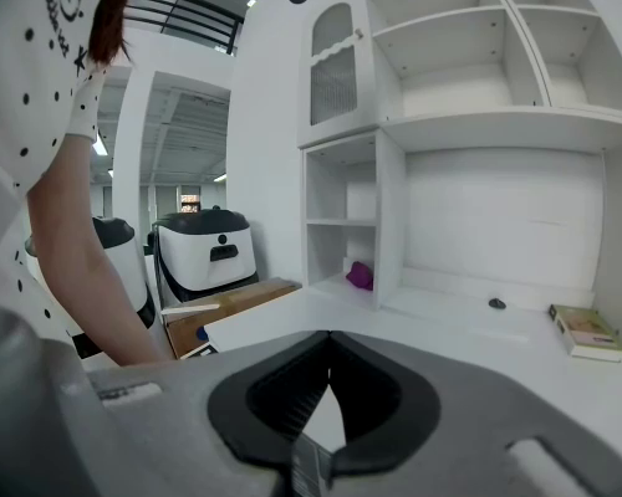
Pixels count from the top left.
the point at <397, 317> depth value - 18 inches.
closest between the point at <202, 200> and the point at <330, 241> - The point at <330, 241>.
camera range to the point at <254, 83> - 46 inches.
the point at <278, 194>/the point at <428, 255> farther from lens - The point at <278, 194>.
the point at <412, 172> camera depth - 22 inches.
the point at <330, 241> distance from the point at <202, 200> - 230 inches.
